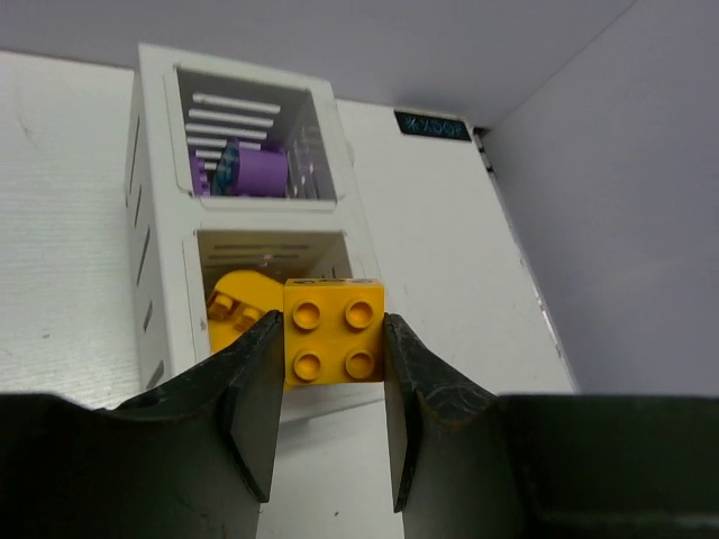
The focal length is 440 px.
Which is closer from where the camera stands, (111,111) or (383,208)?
(111,111)

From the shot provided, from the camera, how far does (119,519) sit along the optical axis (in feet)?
0.160

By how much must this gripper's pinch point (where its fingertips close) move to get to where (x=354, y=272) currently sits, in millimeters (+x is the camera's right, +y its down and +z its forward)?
(7, -17, 72)

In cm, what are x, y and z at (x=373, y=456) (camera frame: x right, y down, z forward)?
(1.7, 13.6, 32.7)

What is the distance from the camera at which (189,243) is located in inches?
7.33

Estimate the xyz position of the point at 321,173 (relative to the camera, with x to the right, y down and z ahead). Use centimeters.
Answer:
(-1.6, -5.6, 24.6)

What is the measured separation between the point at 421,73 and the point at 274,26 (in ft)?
0.544

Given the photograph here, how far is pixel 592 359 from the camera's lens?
49.0cm

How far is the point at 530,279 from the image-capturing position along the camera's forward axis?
48.8cm

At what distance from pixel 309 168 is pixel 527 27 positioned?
313 millimetres

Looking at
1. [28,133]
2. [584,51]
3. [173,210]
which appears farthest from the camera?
[584,51]

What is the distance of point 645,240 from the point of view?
438 millimetres

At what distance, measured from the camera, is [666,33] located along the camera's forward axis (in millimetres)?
408

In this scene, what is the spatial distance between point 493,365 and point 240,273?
0.277 m

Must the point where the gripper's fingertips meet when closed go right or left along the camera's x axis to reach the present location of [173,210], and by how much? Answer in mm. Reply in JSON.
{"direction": "left", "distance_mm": 71}

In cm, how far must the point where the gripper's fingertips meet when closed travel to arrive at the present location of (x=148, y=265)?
10.7

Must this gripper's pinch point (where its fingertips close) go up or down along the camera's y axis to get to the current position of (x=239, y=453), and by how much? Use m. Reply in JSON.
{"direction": "down", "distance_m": 0.018}

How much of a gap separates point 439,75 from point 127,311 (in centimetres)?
37.7

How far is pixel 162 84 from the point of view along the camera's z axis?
0.690 ft

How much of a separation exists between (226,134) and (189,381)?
0.220 meters

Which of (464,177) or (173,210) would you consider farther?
(464,177)

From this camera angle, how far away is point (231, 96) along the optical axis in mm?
244

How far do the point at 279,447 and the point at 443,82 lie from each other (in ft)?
1.301

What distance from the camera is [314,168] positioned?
0.833ft

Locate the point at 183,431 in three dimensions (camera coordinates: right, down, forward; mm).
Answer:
(-22, 21, 58)

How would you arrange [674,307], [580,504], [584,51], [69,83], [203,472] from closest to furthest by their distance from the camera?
1. [580,504]
2. [203,472]
3. [69,83]
4. [674,307]
5. [584,51]

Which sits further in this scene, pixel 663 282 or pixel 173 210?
pixel 663 282
